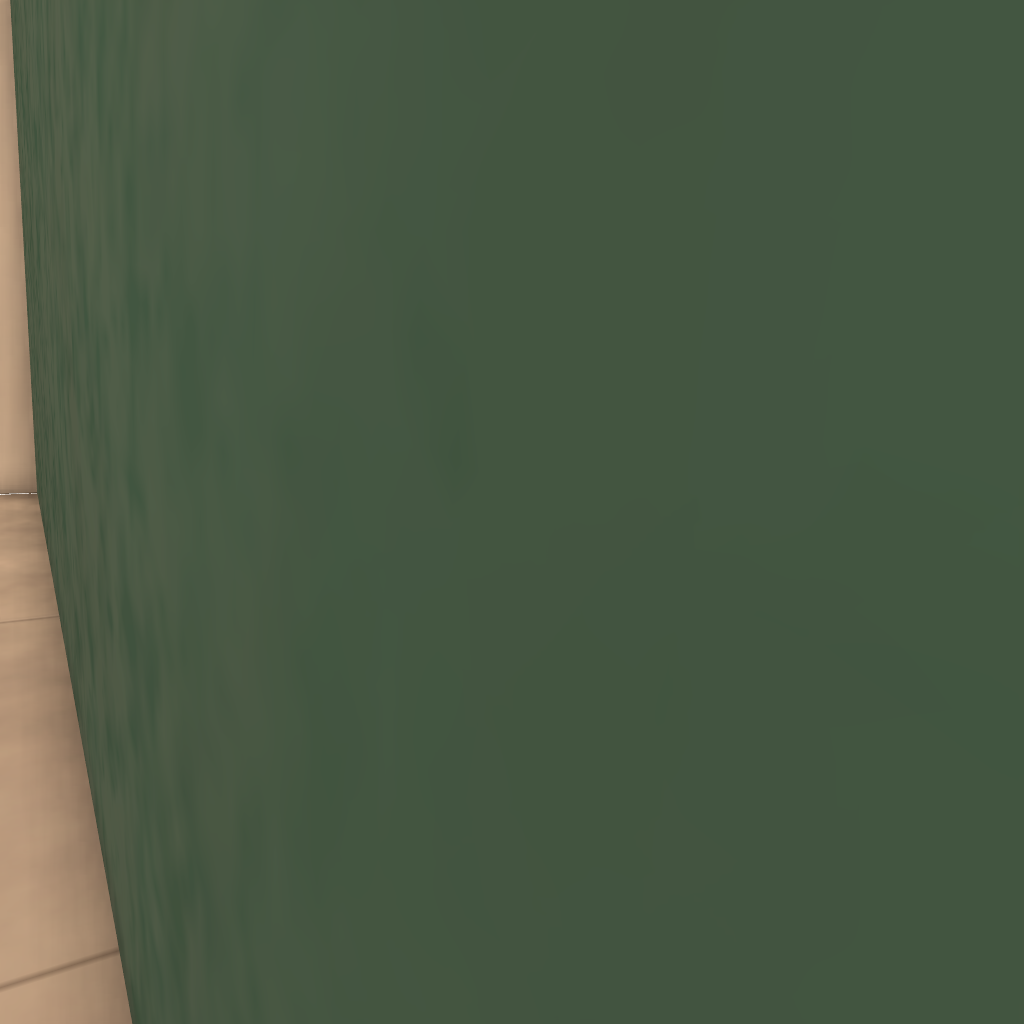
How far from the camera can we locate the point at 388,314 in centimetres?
9.7

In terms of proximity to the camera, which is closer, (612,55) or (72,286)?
(612,55)

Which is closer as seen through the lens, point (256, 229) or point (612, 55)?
point (612, 55)

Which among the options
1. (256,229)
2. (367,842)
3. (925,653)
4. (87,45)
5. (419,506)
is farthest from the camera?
(87,45)

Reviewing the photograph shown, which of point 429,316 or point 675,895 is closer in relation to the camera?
point 675,895

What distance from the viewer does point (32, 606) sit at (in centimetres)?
88.5

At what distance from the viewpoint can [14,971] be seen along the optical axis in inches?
17.59

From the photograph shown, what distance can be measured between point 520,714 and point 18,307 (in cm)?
136.9

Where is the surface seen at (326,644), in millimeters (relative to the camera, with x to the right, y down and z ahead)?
(-29, 20, 124)

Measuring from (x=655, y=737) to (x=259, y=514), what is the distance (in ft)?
0.363

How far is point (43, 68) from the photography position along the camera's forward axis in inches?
23.48

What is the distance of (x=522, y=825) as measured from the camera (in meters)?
0.078

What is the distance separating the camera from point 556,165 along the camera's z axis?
0.220 feet

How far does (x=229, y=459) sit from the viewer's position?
0.560 feet

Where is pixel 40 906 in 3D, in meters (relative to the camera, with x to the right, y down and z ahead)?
(-0.289, 0.242, 0.492)

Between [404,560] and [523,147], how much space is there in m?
0.049

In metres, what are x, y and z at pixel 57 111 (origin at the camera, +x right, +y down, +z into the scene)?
(-0.288, -0.254, 0.508)

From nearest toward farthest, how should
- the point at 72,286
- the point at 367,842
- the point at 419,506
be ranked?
the point at 419,506 < the point at 367,842 < the point at 72,286

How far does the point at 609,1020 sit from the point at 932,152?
0.223ft

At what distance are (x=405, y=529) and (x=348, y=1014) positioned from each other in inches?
3.23

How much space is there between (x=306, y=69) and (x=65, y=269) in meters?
0.493

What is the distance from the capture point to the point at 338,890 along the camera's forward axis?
12.5 centimetres

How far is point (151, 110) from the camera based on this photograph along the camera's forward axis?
226mm
